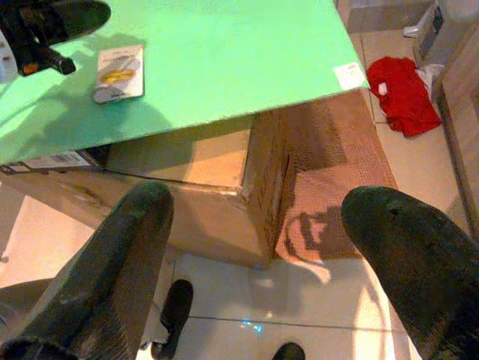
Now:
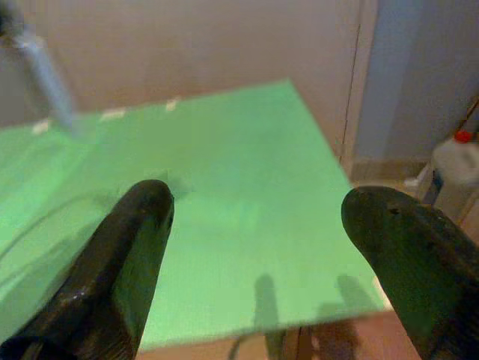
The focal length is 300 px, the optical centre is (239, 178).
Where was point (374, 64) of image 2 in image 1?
out of view
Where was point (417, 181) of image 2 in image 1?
[417, 29]
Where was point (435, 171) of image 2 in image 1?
[438, 7]
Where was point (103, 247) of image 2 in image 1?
on the gripper
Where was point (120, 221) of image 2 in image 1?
on the gripper
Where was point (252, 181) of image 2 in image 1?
out of view
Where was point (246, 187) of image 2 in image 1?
[221, 4]
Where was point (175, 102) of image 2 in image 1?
out of view
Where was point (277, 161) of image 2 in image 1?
out of view
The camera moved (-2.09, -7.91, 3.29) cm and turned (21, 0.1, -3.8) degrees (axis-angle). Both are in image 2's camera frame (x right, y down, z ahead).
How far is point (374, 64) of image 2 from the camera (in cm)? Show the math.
In image 1: out of view, so can't triangulate
Depth by eye: about 81.3 cm
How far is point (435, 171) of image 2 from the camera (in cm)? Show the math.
In image 1: (438, 7)
Lens distortion: small
With the camera's turn undone = (438, 7) rotated by (-21, -0.1, 3.8) degrees = (421, 144)
Disparity in y = 144 - 171 = -27 px
Pixels from centre = 144 - 178 = -34 px
Depth = (focal length * move down - pixels from centre * move ahead) / disparity = (300 * (-7.91) - (-34) * 3.29) / (-27) = (-2373 - (-111.86)) / (-27) = -2261.14 / (-27) = 83.7 cm
